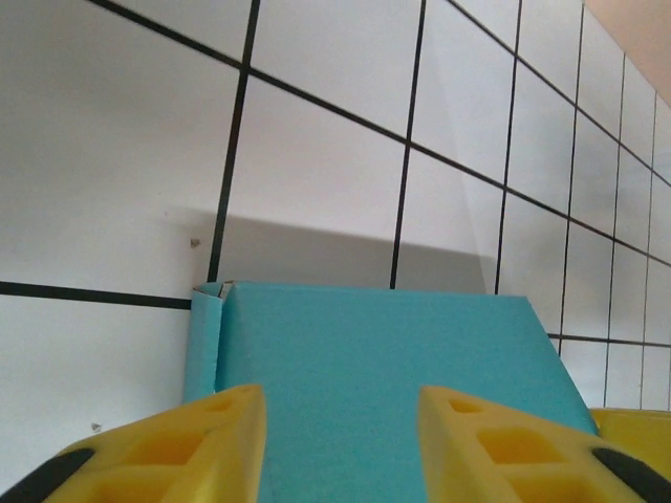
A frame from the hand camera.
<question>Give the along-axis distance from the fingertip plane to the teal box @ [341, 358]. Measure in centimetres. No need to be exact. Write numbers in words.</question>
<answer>six centimetres</answer>
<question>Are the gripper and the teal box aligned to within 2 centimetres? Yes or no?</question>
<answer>no</answer>
